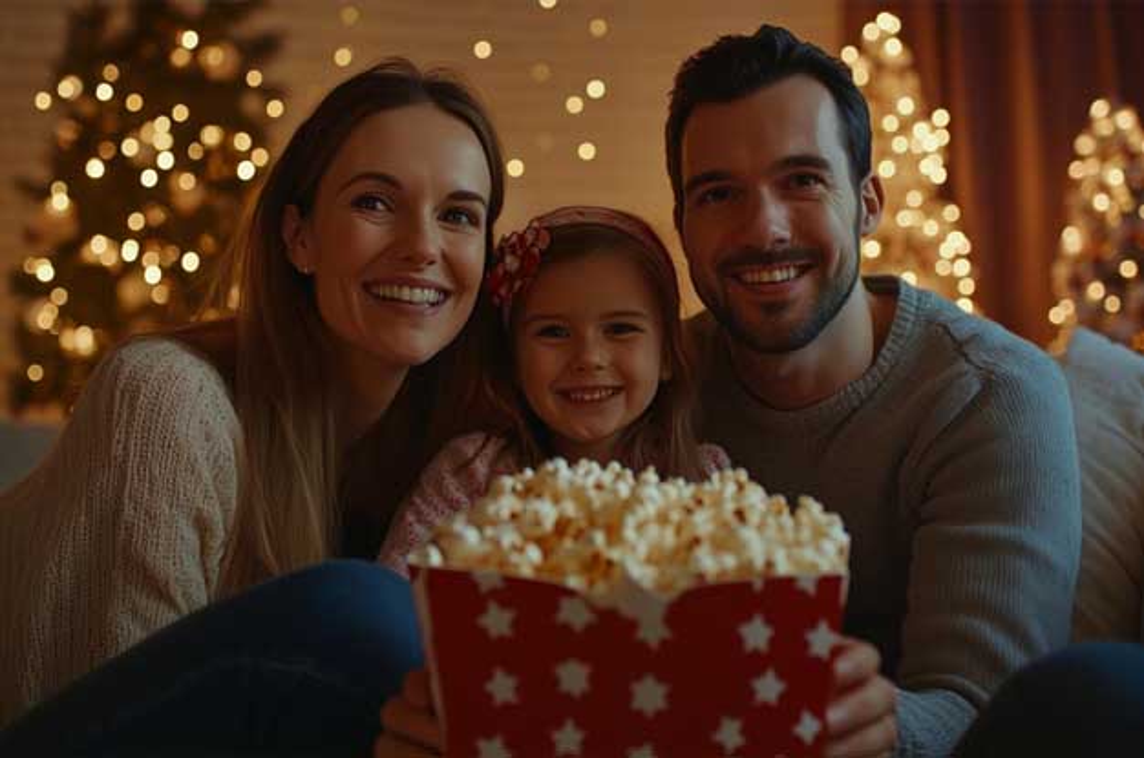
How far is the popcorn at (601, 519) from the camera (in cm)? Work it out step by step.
Edge pixels: (429, 527), (849, 552)
Real size ≈ 35.4 cm
Apparent size = √((849 − 429)² + (552 − 527)²) = 421 px
Focal length ≈ 1380 px
Distance from the camera = focal length × real size / apparent size = 1380 × 35.4 / 421 = 116.0 cm
